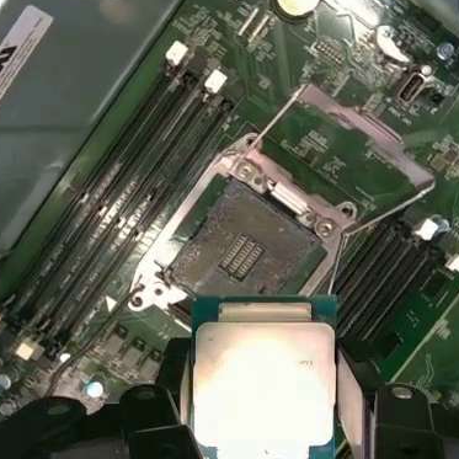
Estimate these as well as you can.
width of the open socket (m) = 0.08
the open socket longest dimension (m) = 0.13
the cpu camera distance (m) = 0.15
